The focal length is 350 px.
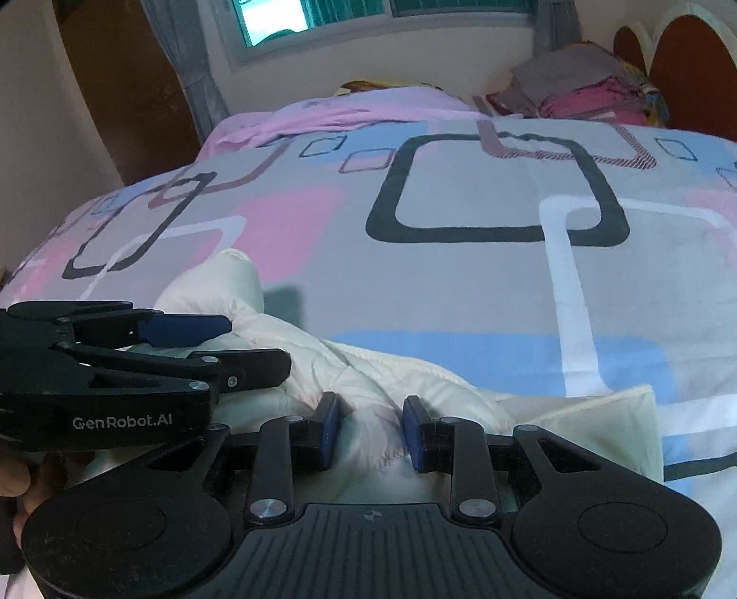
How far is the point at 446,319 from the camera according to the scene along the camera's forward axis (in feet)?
0.681

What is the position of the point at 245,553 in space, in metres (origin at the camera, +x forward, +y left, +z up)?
(0.044, 0.020, -0.040)

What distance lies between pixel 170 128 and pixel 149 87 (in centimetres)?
31.5

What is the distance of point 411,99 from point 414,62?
1.017 meters

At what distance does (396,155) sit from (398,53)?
1415mm

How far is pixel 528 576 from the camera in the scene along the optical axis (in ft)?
0.127

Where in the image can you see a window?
(326,9)

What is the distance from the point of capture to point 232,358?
5.09 inches

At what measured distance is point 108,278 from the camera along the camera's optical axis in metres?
0.360

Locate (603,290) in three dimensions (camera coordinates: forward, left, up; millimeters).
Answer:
(198, -155, 8)

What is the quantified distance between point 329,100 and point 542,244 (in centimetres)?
68.9

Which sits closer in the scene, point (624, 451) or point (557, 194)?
point (624, 451)

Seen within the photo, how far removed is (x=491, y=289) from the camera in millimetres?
220

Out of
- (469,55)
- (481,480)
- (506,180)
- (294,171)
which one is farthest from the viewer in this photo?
(469,55)

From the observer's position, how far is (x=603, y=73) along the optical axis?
818mm

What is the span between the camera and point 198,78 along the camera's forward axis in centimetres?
145.6

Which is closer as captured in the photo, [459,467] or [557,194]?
[459,467]

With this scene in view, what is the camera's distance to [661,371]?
14.7cm
